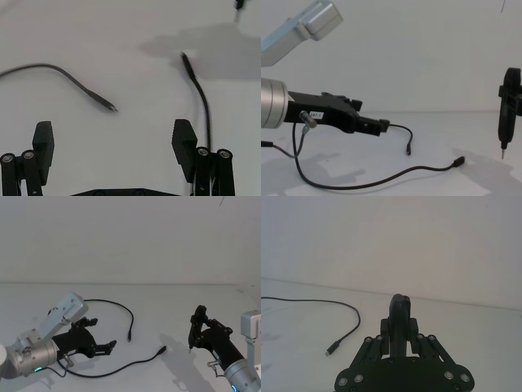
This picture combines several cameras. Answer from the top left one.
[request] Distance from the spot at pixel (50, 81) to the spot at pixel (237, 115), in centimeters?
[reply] 22.0 cm
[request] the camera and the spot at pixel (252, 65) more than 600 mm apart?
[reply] no
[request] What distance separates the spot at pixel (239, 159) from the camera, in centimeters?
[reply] 26.8 cm
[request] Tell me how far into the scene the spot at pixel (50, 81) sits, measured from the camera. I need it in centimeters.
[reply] 34.9 cm
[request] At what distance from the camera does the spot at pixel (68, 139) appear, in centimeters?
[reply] 29.0 cm
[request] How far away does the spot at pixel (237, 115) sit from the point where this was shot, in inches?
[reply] 11.9 in
